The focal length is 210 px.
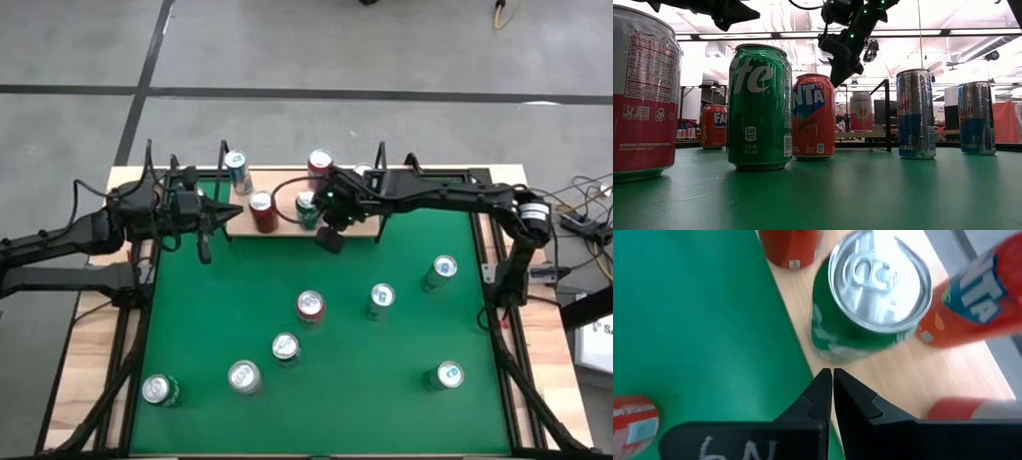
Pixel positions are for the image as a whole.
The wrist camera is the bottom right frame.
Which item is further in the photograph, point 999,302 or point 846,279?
point 999,302

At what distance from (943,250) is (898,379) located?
1435 mm

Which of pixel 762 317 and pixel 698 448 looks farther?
pixel 762 317

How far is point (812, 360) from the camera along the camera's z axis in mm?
215

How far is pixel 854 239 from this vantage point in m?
0.10

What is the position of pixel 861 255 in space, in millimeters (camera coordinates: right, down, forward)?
(22, -42, 100)

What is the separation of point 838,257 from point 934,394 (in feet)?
0.63

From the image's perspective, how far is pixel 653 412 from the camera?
0.22m

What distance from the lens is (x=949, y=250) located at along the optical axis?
1.30 m

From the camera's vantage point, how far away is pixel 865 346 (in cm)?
10.6

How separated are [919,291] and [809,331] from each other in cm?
13.2

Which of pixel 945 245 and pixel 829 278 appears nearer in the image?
pixel 829 278

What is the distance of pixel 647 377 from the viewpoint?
238mm

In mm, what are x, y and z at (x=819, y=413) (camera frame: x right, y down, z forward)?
(1, 21, 62)

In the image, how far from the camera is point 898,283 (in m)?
0.10

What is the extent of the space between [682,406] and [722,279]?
0.527ft

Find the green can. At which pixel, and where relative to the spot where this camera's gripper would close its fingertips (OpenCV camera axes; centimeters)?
(872,294), offset (1.6, -4.2, -1.1)

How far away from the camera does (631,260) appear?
263 millimetres
